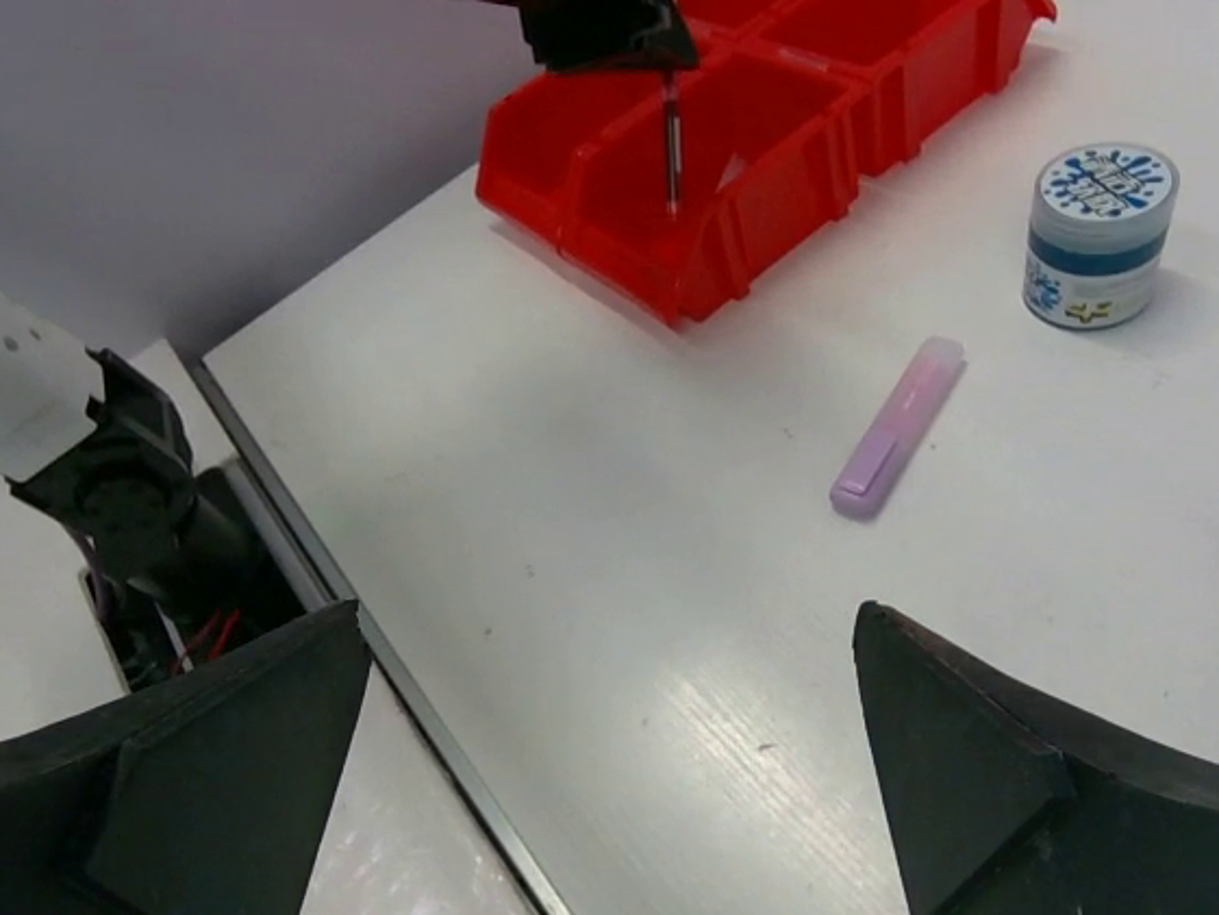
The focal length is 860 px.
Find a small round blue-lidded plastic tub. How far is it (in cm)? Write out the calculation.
Location: (1107, 196)
Opposite edges: (1079, 330), (1116, 144)
Span in pixels = sqrt((1116 - 1079)^2 + (330 - 144)^2) = 190 px
True span ≈ 9.1 cm
Distance from the camera = focal length * true span / span in pixels = 860 * 9.1 / 190 = 41.2 cm
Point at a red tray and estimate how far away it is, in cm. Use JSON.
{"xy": [811, 96], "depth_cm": 52.8}
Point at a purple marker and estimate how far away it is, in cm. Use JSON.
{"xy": [865, 483], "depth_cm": 41.7}
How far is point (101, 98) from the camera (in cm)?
58.6
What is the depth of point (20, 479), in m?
0.391
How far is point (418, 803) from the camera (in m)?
0.398
